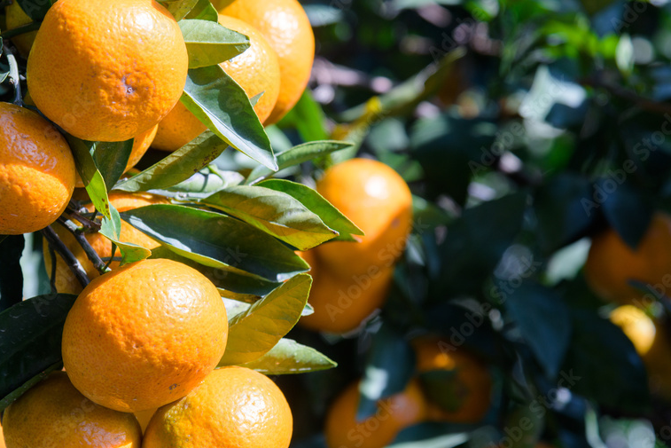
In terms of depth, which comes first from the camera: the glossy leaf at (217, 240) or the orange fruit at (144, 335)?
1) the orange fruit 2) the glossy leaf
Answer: 1
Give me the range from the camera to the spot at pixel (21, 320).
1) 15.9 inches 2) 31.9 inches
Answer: 1
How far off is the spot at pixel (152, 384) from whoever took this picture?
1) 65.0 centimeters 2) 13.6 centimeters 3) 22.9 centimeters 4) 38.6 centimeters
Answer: 4
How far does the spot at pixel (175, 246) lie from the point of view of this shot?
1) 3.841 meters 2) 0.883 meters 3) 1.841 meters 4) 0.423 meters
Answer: 4
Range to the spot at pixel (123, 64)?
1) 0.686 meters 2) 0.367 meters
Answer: 2
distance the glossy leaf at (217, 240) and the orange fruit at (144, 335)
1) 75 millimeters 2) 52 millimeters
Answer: 1
